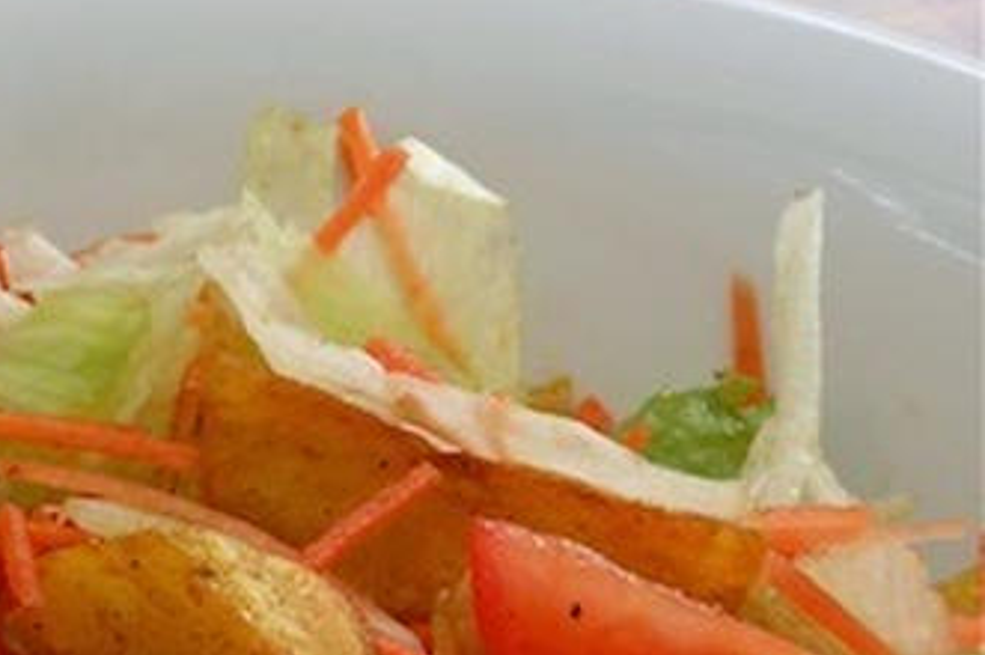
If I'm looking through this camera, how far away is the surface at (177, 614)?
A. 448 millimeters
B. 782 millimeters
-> A.
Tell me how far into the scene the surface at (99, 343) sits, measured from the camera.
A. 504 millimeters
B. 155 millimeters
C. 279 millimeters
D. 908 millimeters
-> A.
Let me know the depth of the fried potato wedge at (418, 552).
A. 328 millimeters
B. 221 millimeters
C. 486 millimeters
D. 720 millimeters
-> C.
